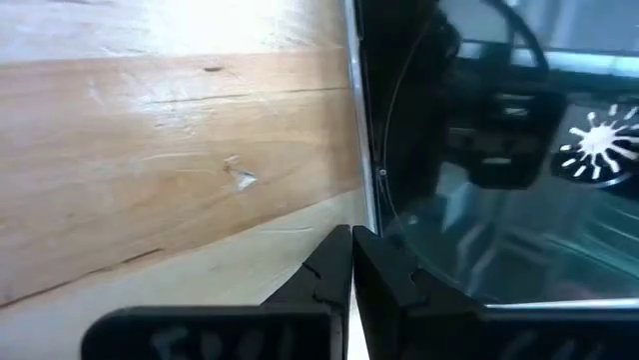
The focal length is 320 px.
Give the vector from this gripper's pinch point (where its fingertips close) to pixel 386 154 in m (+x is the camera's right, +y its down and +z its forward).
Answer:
(0.011, -0.029, -0.002)

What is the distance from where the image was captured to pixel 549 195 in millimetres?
124

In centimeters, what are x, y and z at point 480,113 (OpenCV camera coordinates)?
(5.5, -2.4, 11.2)

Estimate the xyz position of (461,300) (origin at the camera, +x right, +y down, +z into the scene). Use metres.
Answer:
(0.026, 0.022, 0.061)

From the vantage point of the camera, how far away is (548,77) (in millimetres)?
112

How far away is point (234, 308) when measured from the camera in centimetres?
3.5

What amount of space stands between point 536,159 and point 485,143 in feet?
0.072

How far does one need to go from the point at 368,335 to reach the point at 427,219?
2.10 inches

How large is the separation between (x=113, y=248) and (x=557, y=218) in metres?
0.149

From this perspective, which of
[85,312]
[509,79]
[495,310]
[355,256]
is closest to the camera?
[495,310]

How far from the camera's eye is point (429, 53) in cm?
10.3

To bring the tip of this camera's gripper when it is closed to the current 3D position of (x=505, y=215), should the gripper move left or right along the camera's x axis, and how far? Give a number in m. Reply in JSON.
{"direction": "right", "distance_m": 0.060}

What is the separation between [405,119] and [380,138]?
11mm

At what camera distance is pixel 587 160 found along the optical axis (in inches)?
4.80

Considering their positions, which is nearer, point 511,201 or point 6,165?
point 6,165

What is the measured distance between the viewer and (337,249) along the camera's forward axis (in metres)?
0.084

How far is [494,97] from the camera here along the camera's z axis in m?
0.111

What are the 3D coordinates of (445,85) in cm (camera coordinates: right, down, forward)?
(4.1, -3.2, 10.7)

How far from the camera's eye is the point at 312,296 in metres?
0.061

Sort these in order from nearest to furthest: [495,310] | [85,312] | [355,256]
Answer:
[495,310] < [85,312] < [355,256]

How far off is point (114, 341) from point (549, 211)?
0.144 metres

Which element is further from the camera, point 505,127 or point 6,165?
point 505,127

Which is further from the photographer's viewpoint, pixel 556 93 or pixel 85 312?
pixel 556 93

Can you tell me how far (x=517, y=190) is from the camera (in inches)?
4.78

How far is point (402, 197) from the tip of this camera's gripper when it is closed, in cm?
2.3

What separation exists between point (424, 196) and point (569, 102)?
6.1 centimetres
